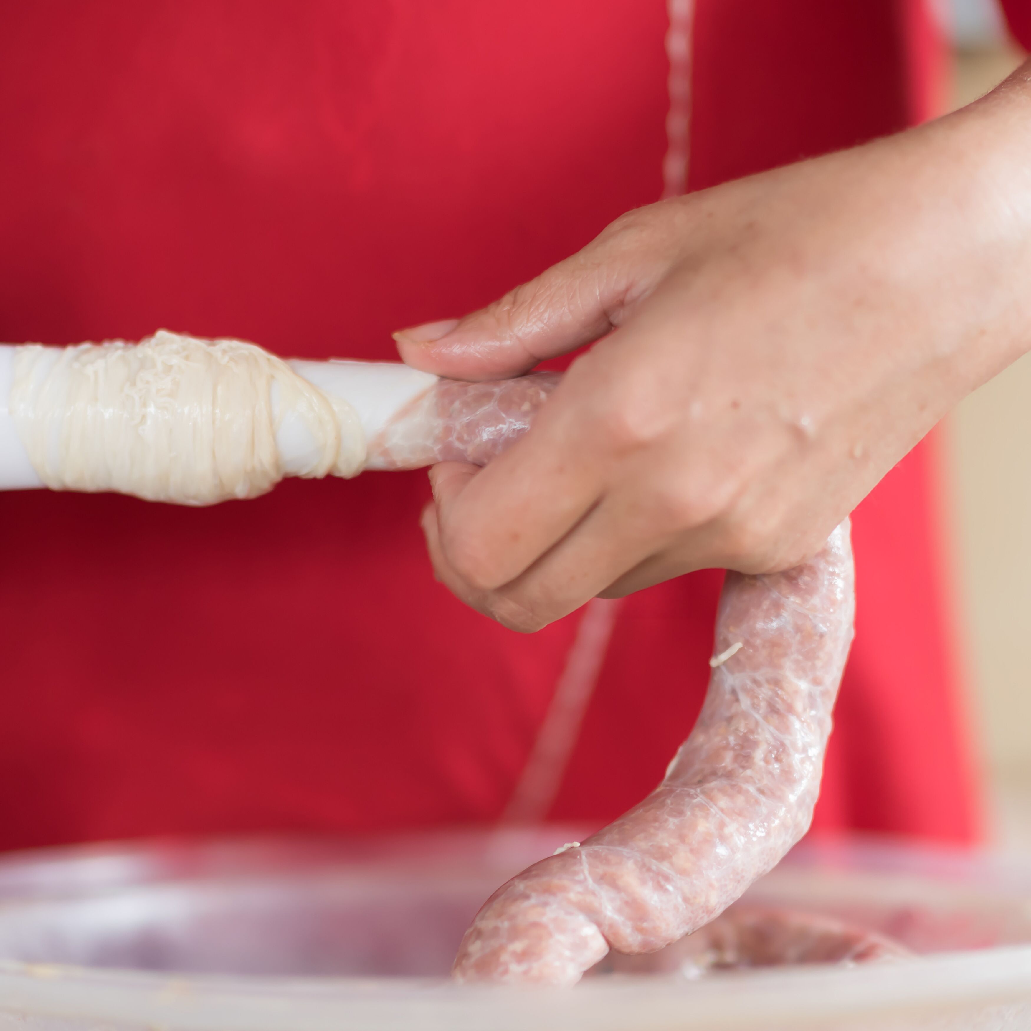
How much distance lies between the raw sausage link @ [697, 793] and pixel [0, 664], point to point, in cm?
roughly 29.1 cm

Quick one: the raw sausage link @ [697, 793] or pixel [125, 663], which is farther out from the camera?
pixel [125, 663]

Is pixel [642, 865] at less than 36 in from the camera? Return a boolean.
true

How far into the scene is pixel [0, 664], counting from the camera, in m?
roughly 0.595 m

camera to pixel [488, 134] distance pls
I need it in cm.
roughly 56.8 cm

